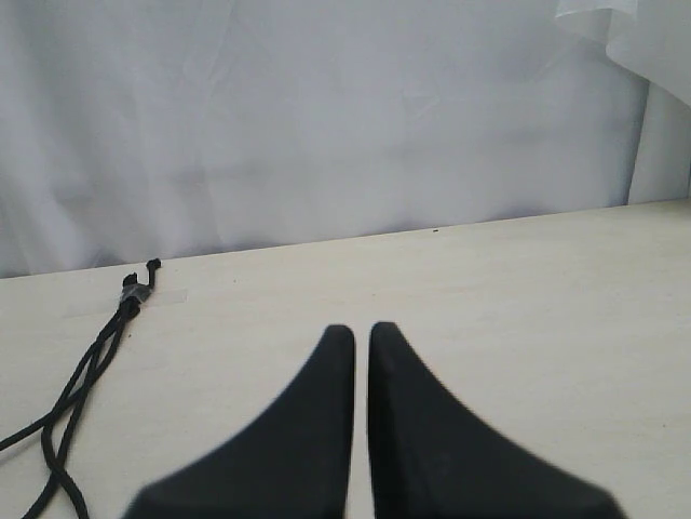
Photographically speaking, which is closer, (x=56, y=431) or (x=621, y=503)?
(x=621, y=503)

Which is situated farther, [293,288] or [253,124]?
[253,124]

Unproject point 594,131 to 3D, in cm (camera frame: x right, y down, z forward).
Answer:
(33.4, -14.3, 71.7)

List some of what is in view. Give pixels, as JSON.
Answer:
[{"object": "cord", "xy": [98, 351]}]

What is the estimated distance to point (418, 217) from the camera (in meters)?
0.758

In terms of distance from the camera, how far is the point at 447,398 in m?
0.084

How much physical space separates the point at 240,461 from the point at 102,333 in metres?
0.569

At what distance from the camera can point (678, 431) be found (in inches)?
14.96

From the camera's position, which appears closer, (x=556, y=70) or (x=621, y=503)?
(x=621, y=503)

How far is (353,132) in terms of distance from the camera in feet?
2.295

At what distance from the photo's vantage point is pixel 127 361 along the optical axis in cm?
53.2

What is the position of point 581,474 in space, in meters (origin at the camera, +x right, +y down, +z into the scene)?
(0.157, 0.156, 0.357)

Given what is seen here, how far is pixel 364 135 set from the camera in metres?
0.702

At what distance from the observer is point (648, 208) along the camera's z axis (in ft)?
2.449

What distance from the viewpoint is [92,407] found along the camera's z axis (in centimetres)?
47.3

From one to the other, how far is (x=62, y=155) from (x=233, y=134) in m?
0.222

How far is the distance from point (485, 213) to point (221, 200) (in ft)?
1.218

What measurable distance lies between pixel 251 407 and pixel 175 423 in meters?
0.062
